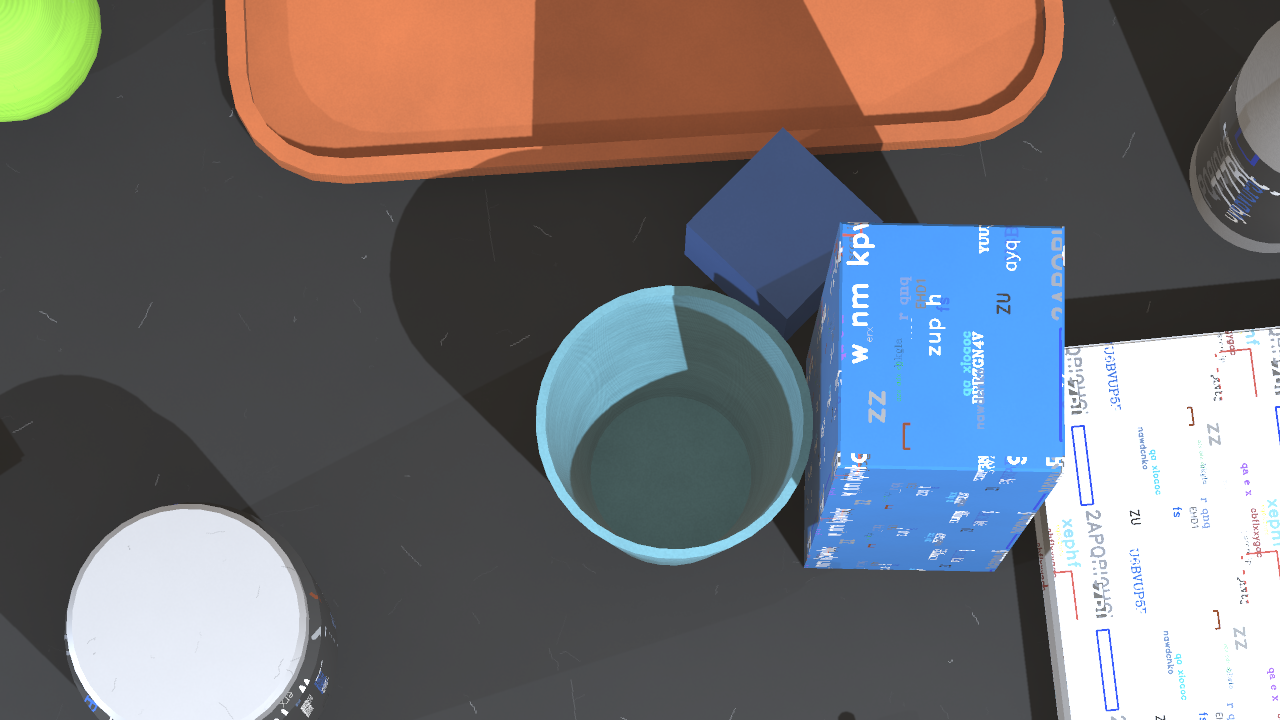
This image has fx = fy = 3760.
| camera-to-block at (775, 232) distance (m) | 1.2 |
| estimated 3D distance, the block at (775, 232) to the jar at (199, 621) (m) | 0.2 |
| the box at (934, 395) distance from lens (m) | 1.1 |
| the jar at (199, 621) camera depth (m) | 1.2 |
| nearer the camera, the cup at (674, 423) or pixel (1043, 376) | pixel (1043, 376) |
